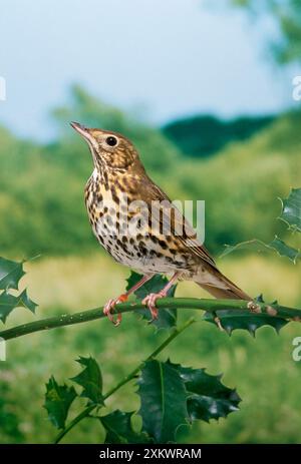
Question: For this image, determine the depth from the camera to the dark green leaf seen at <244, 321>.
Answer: 902 mm

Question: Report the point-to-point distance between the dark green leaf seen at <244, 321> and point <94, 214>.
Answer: 306 mm

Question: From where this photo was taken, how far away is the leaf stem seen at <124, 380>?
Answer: 951 mm

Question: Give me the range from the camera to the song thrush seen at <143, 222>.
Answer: 1170 mm

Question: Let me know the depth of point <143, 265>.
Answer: 1168 mm

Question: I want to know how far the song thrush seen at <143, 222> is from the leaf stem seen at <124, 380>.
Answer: 251 mm

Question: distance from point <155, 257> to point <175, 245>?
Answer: 22 mm

